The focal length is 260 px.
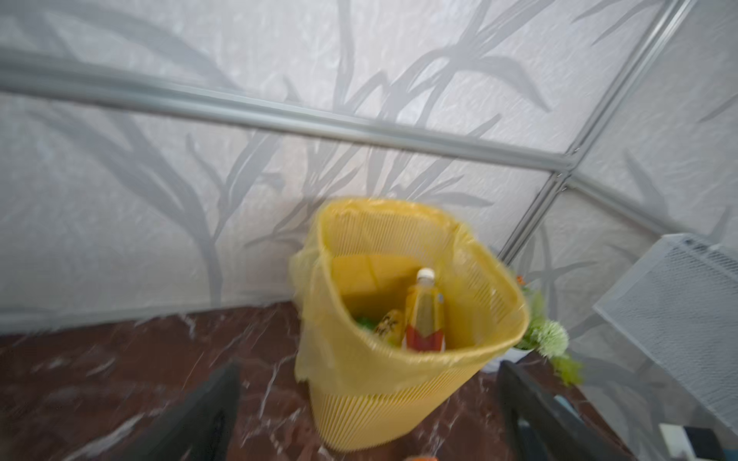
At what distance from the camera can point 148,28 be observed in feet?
0.982

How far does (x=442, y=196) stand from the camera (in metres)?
0.617

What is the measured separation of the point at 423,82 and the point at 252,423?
1.929 feet

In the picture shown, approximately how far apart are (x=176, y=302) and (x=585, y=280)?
3.075 ft

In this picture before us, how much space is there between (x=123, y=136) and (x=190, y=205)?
120 millimetres

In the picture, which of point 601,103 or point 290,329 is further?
point 601,103

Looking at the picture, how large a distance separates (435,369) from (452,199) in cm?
47.0

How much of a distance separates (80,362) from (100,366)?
0.097 ft

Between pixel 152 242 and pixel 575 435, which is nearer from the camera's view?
pixel 575 435

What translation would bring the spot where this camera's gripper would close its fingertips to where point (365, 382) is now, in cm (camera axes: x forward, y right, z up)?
(15.0, -0.1, -8.4)

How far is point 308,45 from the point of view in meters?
0.360

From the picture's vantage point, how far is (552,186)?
0.690 m

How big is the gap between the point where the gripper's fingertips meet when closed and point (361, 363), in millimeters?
151

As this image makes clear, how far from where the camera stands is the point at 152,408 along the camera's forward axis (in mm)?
387

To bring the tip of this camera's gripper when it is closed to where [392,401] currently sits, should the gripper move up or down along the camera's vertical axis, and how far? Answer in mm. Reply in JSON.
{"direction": "down", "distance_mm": 125}

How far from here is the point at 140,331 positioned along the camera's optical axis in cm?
46.5

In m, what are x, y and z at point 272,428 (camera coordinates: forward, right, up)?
(0.405, -0.149, -0.292)

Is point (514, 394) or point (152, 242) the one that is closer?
point (514, 394)

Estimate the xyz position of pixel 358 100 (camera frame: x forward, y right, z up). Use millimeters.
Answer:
(424, -15, 197)

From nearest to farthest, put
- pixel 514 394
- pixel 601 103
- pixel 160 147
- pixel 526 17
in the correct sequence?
pixel 514 394, pixel 160 147, pixel 526 17, pixel 601 103

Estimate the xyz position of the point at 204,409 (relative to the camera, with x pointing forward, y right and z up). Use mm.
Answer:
(75, -47, -49)

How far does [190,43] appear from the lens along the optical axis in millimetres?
319

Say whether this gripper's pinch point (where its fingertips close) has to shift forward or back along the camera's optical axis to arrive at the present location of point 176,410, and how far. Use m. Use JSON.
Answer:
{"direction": "back", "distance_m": 0.024}

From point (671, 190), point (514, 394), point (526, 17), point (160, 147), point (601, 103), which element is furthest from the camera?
point (601, 103)

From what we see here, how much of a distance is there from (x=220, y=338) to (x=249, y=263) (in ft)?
0.456

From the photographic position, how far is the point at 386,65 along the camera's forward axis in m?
0.408

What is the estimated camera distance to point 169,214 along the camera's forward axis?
0.430 meters
